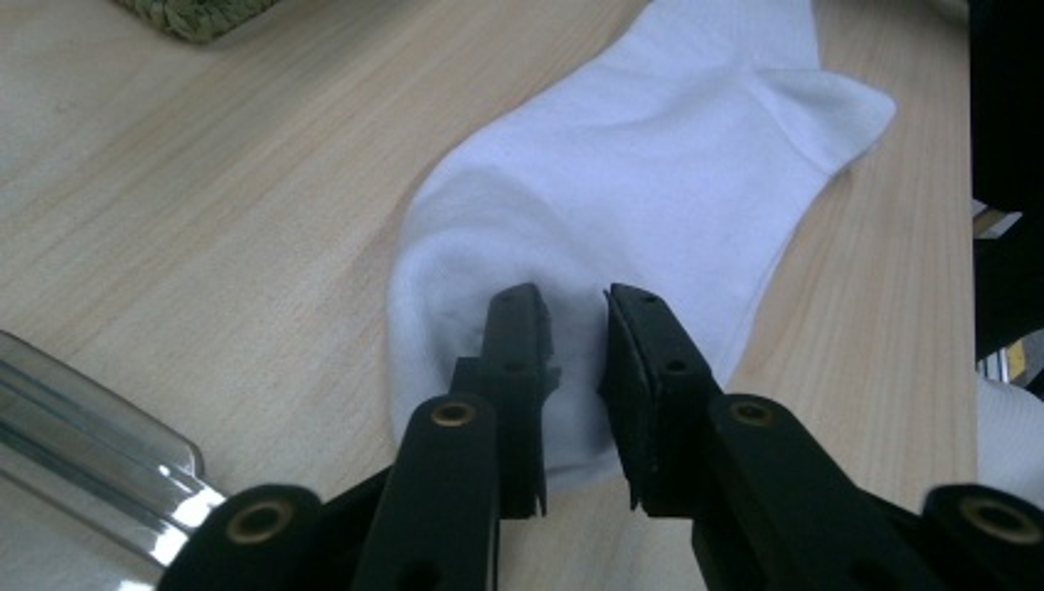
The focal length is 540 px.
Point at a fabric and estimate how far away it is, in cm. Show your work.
Pixel: (643, 180)
Edge pixels: (518, 108), (730, 374)
Span in the image = sqrt((730 - 518)^2 + (374 - 108)^2) = 340 px
True span: about 8.7 cm
Depth = focal length * true span / span in the image = 540 * 8.7 / 340 = 13.8 cm
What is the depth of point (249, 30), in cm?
13.6
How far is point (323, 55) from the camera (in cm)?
14.1
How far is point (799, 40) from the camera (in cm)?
21.2
